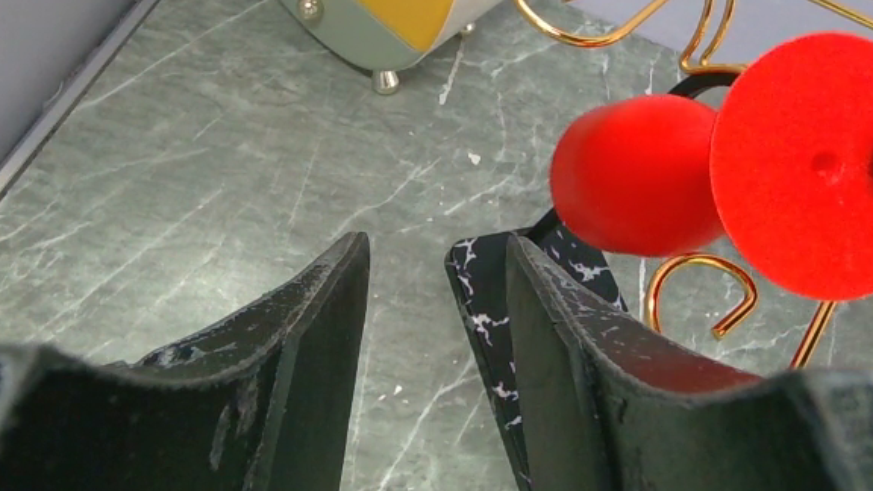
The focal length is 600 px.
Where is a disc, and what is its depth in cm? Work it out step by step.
Pixel: (805, 120)
Opposite edges: (819, 34), (819, 299)
Span in the image = 299 - 34 = 265 px
True span ~ 7.2 cm
Distance from the camera = focal length * true span / span in the image = 600 * 7.2 / 265 = 16.3 cm
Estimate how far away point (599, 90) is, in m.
0.654
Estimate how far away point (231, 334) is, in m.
0.083
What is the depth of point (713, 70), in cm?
29.8
